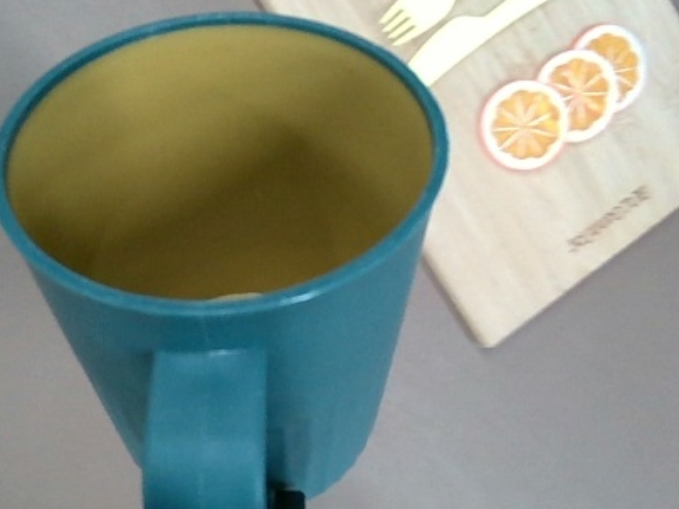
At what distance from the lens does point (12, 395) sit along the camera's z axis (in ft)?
1.21

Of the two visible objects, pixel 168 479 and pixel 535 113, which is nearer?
pixel 168 479

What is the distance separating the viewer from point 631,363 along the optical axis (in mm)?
483

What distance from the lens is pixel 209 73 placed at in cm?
14.9

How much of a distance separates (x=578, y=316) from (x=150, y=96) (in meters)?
0.39

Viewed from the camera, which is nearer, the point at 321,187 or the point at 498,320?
the point at 321,187

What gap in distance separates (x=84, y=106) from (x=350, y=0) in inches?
12.14

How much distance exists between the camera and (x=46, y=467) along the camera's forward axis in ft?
1.23

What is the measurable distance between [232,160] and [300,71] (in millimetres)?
30

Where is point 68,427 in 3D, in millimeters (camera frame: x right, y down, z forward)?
(-167, 106, 378)

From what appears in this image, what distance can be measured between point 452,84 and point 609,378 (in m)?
0.24

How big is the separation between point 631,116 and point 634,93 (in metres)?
0.02

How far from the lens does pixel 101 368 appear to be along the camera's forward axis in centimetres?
11.4

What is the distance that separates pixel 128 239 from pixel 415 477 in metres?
0.33

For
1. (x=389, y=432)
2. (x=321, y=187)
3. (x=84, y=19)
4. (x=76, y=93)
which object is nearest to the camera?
(x=76, y=93)

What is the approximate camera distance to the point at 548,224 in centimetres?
45.4

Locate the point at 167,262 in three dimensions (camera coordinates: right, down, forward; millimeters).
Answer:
(-48, 2, 178)

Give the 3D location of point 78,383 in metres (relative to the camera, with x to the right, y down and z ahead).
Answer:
(-0.160, 0.079, 0.380)

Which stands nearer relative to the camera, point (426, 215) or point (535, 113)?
point (426, 215)

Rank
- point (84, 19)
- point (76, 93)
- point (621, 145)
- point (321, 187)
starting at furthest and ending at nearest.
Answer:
point (621, 145)
point (84, 19)
point (321, 187)
point (76, 93)

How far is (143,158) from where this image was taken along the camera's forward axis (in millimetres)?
155

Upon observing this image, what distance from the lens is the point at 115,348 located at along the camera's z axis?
0.10 meters

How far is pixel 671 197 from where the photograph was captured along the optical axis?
481mm
